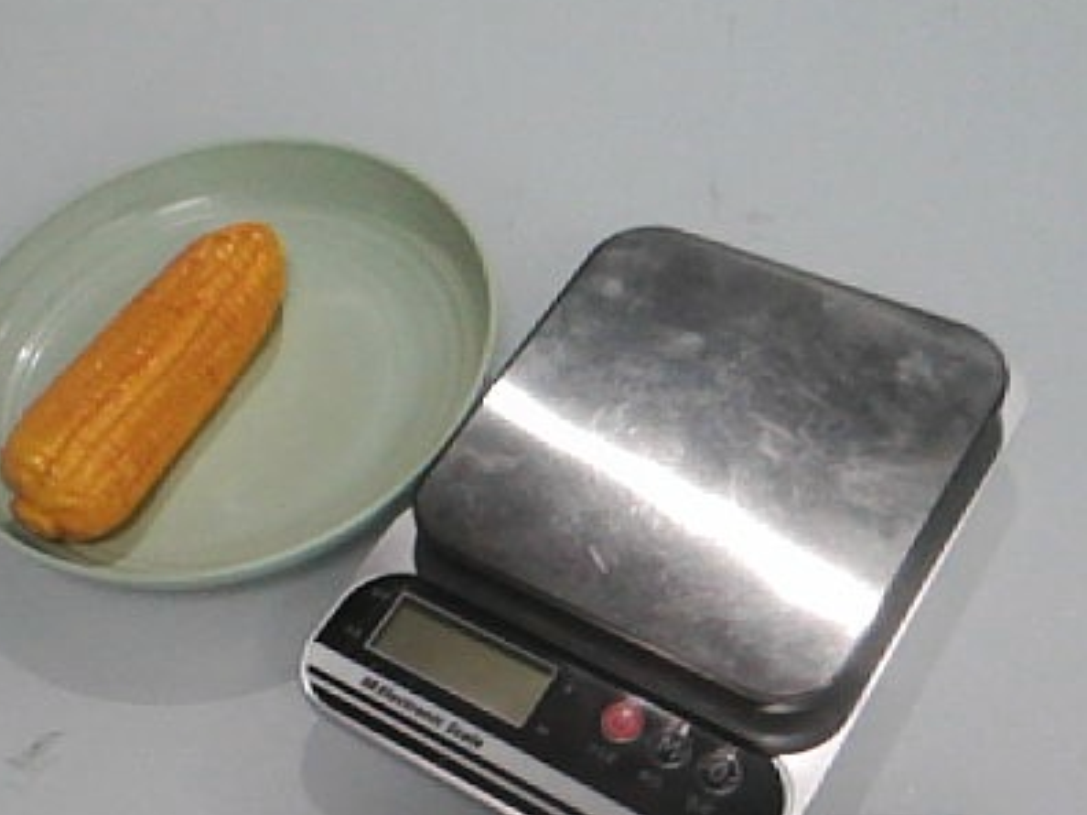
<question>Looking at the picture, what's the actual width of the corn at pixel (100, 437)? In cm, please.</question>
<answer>The physical width of the corn at pixel (100, 437) comes out to 4.5 centimetres.</answer>
